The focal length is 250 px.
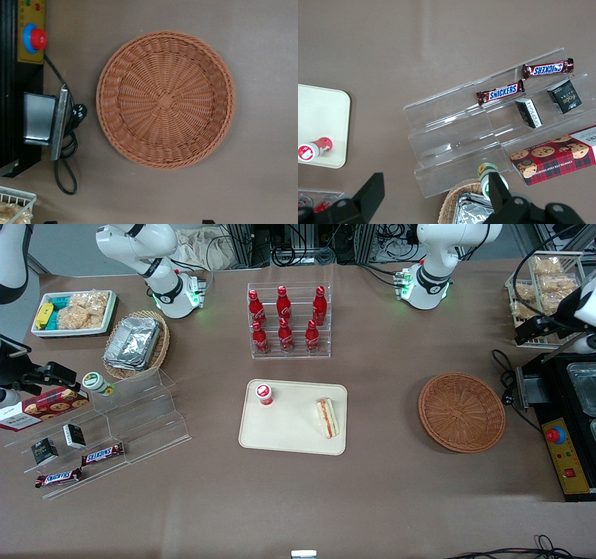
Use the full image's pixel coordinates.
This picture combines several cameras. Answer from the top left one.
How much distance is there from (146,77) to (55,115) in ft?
0.677

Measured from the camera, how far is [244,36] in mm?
546

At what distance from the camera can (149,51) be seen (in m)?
0.543

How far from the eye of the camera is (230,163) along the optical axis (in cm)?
58.4

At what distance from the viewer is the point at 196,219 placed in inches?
23.98

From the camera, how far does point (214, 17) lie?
0.547 metres

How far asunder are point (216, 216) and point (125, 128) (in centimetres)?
31.8

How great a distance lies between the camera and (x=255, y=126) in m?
0.568

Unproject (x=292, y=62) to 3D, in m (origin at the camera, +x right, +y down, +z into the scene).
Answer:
(0.321, -0.111, 0.544)

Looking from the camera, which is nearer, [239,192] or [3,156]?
[3,156]

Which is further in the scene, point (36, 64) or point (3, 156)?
point (36, 64)

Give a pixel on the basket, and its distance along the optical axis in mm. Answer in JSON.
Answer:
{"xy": [166, 98], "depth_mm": 560}

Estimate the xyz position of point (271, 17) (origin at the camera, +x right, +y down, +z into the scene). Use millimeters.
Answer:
(268, -207, 537)

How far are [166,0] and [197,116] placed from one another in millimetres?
261

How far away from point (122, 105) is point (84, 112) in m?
0.088

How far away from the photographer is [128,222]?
62.5cm

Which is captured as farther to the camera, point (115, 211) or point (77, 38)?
point (115, 211)

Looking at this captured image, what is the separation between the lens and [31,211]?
0.611 meters
